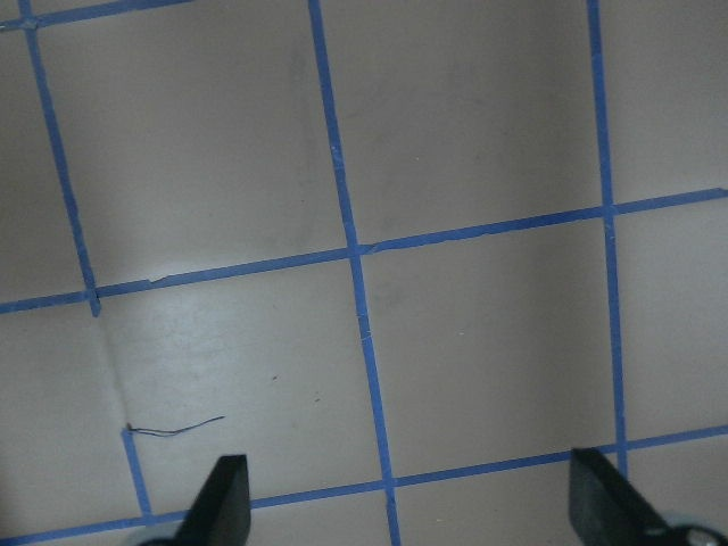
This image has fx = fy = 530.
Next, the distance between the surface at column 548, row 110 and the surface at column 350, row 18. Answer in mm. 189 mm.
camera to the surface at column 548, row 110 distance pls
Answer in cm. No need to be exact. 47 cm.
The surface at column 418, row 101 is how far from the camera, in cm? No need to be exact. 46 cm.
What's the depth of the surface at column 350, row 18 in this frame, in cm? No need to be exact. 44 cm.
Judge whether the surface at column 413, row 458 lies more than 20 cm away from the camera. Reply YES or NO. YES.
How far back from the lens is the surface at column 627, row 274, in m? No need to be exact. 0.50 m.
